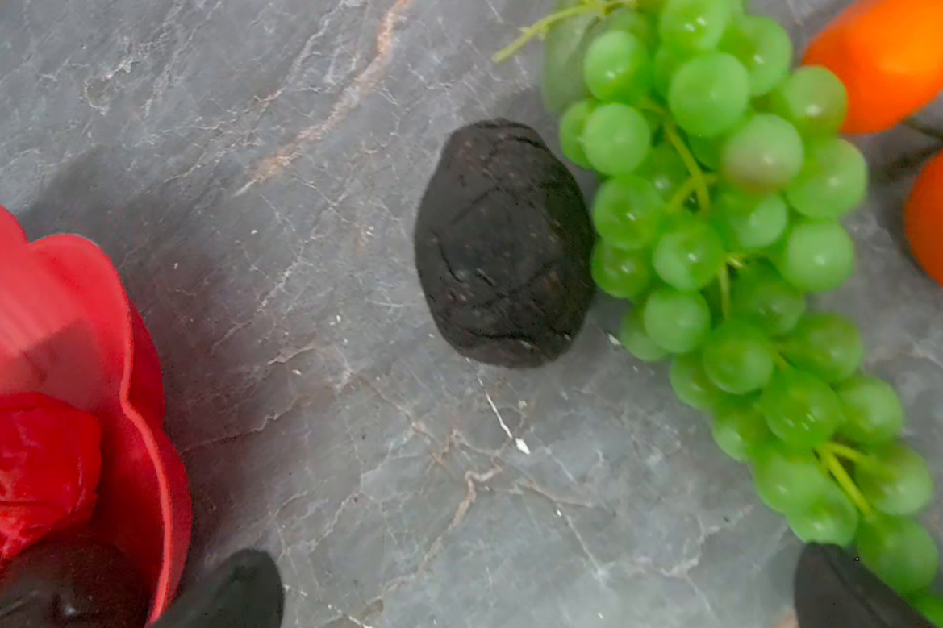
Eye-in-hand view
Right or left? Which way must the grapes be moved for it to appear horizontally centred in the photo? left
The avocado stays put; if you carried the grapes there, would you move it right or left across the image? left
